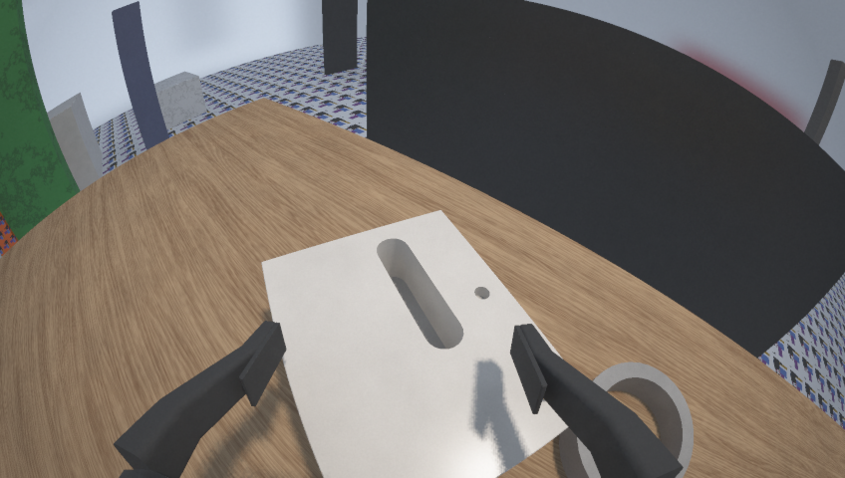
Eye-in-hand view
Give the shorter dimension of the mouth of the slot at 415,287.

20 mm

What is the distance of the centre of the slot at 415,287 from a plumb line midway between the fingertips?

46 mm

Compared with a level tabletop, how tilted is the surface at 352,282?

0°

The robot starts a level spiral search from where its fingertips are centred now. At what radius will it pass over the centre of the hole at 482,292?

62 mm

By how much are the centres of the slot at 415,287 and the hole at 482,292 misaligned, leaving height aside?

36 mm

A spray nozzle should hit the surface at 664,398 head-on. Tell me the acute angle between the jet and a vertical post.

89°

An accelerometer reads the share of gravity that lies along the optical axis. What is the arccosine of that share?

46°

